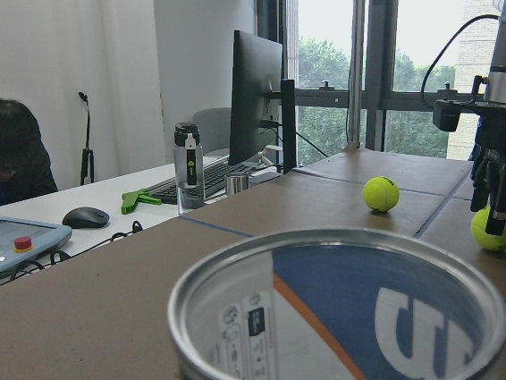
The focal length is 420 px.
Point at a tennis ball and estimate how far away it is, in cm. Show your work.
Pixel: (380, 193)
Edge pixels: (362, 194), (399, 194)
Size in the image = 399 - 362 = 37 px
Actual size ≈ 6.6 cm
Distance from the camera = focal length × actual size / size in the image = 420 × 6.6 / 37 = 74.9 cm
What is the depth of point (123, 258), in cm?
59.7
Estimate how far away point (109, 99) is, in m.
2.442
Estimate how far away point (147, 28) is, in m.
2.195
